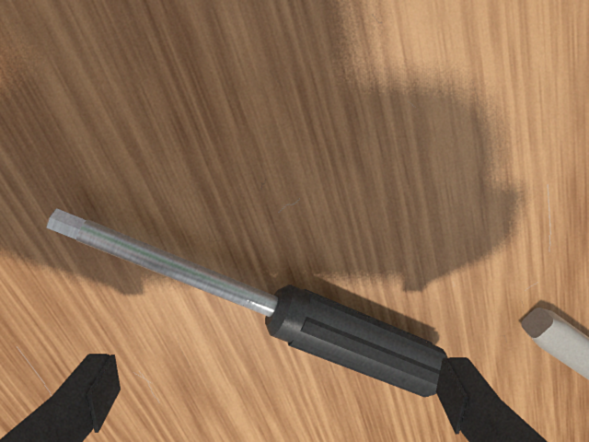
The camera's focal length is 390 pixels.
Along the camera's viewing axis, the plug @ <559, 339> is 0.157 m out.
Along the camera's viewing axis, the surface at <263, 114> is 0.131 m out.
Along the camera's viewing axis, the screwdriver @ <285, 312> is 0.139 m out.
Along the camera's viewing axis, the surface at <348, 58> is 0.126 m out.
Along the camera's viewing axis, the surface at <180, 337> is 0.164 m out.
